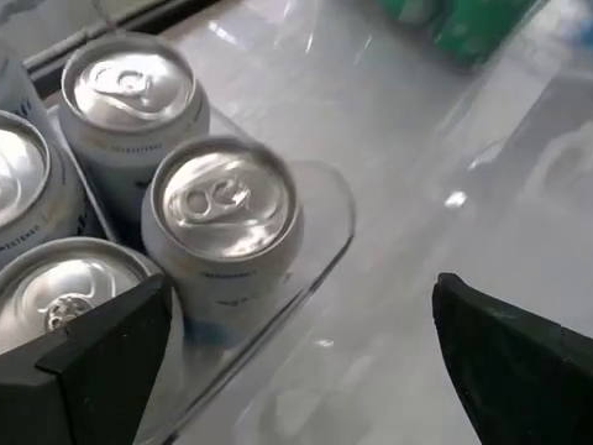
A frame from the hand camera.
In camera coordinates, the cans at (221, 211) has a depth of fifteen centimetres.
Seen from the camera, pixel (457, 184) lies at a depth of thirty-five centimetres.
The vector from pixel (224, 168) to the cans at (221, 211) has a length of two centimetres.
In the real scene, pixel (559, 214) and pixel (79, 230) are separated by thirty-seven centimetres, point to point.
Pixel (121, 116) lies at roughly sixteen centimetres from the camera.
